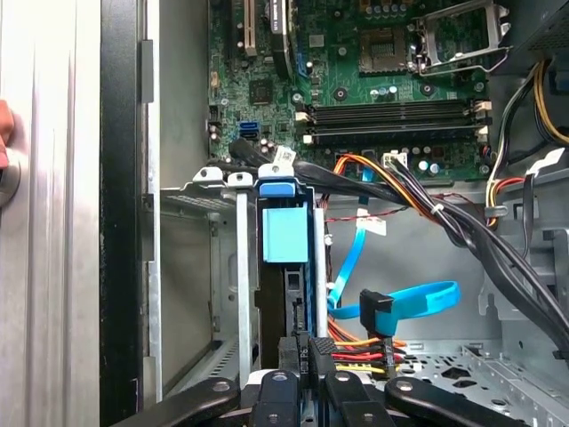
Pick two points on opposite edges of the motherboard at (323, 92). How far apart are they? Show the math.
Actual span ≈ 24.8 cm
Edge pixels: (209, 92), (486, 92)
Span in the image = 486 - 209 = 277 px
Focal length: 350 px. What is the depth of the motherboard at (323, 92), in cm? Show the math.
Depth = focal length × actual span / span in the image = 350 × 24.8 / 277 = 31.3 cm
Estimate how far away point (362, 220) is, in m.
0.26
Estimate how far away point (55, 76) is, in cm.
36.9
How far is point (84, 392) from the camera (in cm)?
34.4
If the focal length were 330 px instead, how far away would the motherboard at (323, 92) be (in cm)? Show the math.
Depth = focal length × actual span / span in the image = 330 × 24.8 / 277 = 29.5 cm
